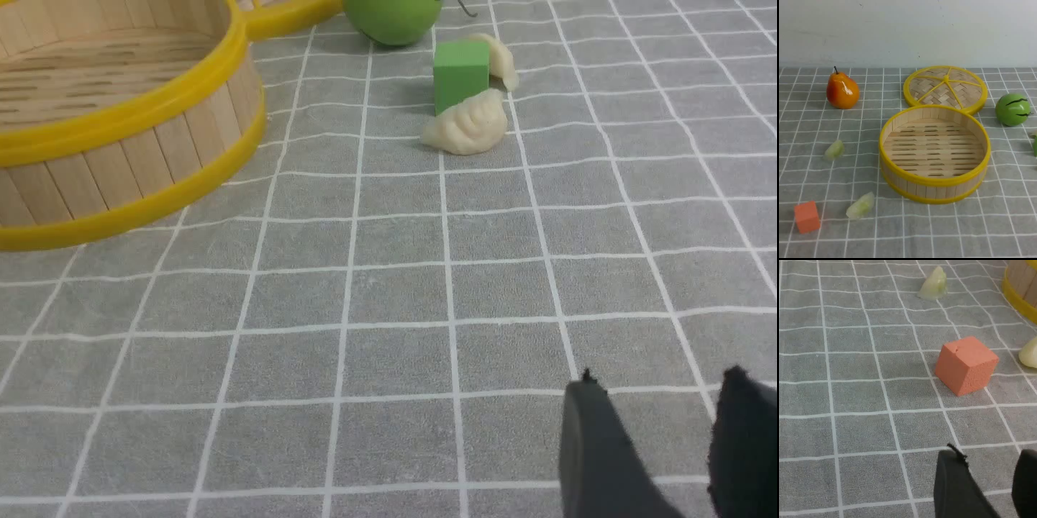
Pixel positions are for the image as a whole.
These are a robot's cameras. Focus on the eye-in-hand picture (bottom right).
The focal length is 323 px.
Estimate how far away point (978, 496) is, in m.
0.09
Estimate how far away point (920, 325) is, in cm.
37.1
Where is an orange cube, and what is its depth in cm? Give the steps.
Location: (967, 364)
Endpoints: (942, 346), (987, 384)
Span in pixels = sqrt((987 - 942)**2 + (384 - 346)**2) = 59 px
Real span ~ 5.3 cm
Depth = focal length * real span / span in pixels = 323 * 5.3 / 59 = 29.0 cm
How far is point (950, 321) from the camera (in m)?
0.38
